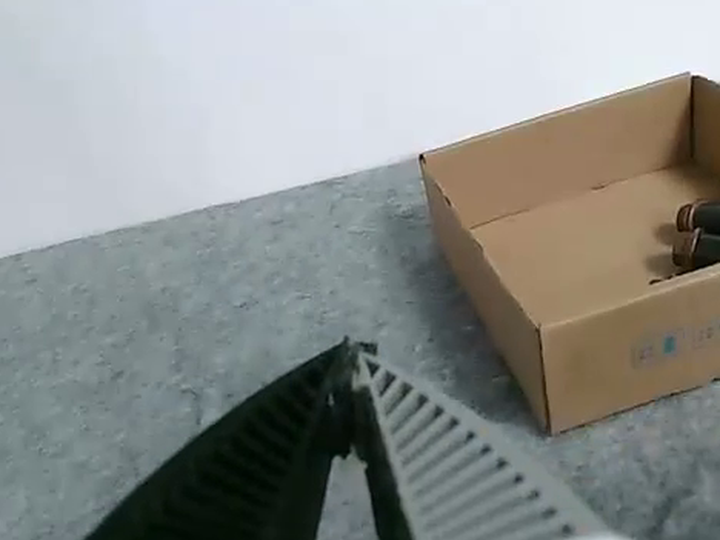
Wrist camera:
**Question:** What's the depth to the box @ (696, 336)? I need it in millimetres. Leave out the unit.
**Answer:** 234

**Question:** Estimate the distance from the camera to the surface at (388, 85). I need it in millimetres. Leave out the unit.
**Answer:** 430

**Question:** So how far is the surface at (119, 331) from the box @ (696, 336)? I need it in millimetres. Leave out the unit.
**Answer:** 280

**Question:** depth of the surface at (322, 45)
I need it in millimetres. Leave out the unit.
**Answer:** 415

**Question:** I'd like the distance from the camera to the surface at (294, 37). I need it in millimetres. Leave out the unit.
**Answer:** 412

